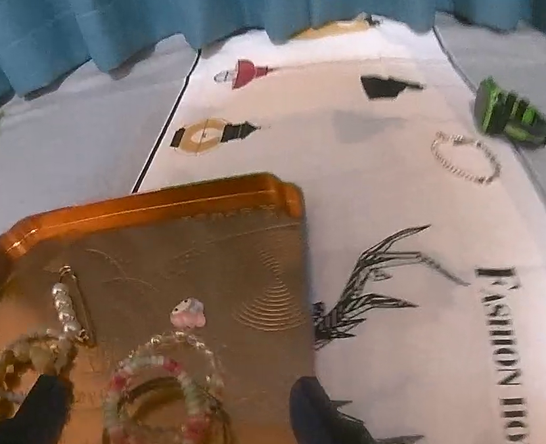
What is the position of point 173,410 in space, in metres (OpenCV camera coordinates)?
(-0.046, 0.092, 0.179)

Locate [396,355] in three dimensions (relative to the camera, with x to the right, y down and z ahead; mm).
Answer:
(64, 63, 187)

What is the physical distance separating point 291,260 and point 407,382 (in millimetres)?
99

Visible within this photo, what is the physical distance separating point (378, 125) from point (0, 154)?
0.463m

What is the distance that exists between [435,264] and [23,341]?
26.2 cm

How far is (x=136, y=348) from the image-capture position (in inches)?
8.09

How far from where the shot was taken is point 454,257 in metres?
0.225

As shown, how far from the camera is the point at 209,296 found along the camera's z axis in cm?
22.9

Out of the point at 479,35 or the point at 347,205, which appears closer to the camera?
the point at 347,205

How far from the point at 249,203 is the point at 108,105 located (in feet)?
0.978

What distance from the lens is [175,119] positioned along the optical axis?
39.8 cm

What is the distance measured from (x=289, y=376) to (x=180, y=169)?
0.671ft

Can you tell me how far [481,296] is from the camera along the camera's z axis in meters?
0.203

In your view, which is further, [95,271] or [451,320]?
[95,271]

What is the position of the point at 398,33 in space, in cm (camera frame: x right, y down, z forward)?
(17.1, -24.0, 46.1)

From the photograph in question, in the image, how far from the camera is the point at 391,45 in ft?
1.471

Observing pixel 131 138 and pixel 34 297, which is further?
pixel 131 138

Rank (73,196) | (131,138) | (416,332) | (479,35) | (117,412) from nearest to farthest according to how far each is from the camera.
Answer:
(117,412) → (416,332) → (73,196) → (131,138) → (479,35)

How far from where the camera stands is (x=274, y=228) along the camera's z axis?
0.855 ft

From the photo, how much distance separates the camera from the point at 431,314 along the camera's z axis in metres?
0.201

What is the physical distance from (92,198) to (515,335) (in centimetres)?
33.0

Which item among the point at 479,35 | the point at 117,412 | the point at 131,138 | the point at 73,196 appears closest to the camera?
the point at 117,412

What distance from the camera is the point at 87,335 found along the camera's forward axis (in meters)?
0.218
